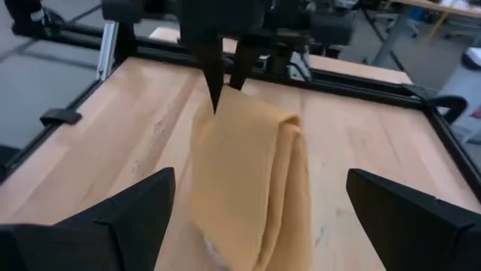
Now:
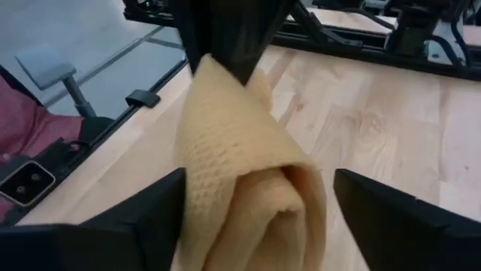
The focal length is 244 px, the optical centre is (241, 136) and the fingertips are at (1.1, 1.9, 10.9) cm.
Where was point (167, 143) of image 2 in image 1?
[98, 153]
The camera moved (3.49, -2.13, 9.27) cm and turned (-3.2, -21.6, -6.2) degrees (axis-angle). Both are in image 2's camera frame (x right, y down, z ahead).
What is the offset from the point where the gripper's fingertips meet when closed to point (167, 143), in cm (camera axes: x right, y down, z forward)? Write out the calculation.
Same point in image 1: (98, 153)
Lens distortion: small
Without the rotation = (98, 153) rotated by (3.2, 21.6, 6.2) degrees = (203, 129)
Shift in x = 203 - 167 = 36 px
Pixels from centre = 203 - 241 = -38 px
Depth = (focal length * move right - pixels from centre * move ahead) / shift = (244 * 3.49 - (-38) * 9.27) / 36 = (851.56 - (-352.26)) / 36 = 1203.82 / 36 = 33.4 cm
Right of the camera = (x - centre x) * depth / focal length = (167 - 241) * 33.4 / 244 = -10.1 cm
Down from the camera = (y - centre y) * depth / focal length = (143 - 136) * 33.4 / 244 = 1.0 cm
From the fingertips = (right, down, depth) - fingertips = (-10.1, 1.0, 33.4) - (1.1, 1.9, 10.9) = (-11.2, -0.9, 22.5) cm
Between the fingers? no
